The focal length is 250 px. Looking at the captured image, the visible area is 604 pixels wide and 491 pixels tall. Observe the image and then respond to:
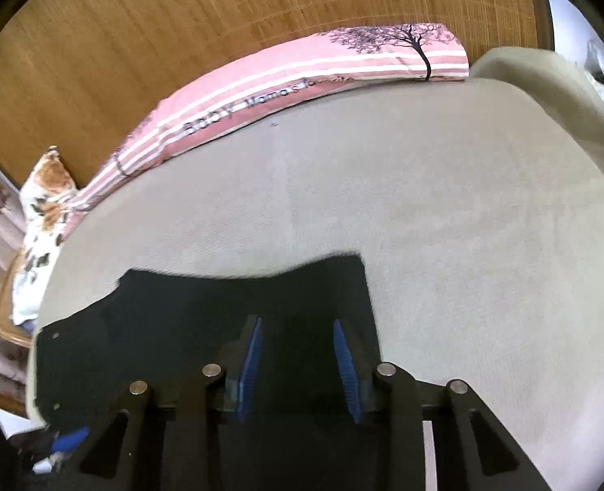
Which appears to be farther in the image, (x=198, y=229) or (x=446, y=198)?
(x=198, y=229)

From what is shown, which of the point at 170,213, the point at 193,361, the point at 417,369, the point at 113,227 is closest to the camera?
the point at 417,369

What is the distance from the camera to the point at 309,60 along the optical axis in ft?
0.955

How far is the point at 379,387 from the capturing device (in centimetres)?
6.8

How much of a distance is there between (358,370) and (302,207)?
6.78 inches

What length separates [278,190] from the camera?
25.0cm

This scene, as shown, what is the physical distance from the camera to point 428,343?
0.436 feet

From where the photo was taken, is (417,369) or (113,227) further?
(113,227)

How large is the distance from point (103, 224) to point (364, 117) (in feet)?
1.668

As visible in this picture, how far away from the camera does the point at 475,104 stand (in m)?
0.246

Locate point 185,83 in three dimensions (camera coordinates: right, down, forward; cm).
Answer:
(-26.3, -37.8, 43.9)

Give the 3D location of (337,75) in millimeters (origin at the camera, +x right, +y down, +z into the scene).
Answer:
(51, -245, 297)

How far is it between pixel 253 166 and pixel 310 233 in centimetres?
13.5

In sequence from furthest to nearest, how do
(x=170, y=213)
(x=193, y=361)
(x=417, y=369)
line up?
(x=170, y=213), (x=193, y=361), (x=417, y=369)

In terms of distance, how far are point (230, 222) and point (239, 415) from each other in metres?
0.209

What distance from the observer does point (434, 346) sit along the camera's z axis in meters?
0.130

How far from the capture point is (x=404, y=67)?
27.7 centimetres

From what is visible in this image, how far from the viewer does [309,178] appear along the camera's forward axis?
24.5cm

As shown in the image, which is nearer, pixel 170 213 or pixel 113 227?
pixel 170 213

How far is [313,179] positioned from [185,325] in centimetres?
18.3

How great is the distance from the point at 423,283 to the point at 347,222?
3.10 inches

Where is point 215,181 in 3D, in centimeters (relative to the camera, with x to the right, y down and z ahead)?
(-11.1, -8.4, 30.2)

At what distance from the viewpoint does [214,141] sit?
0.374 metres
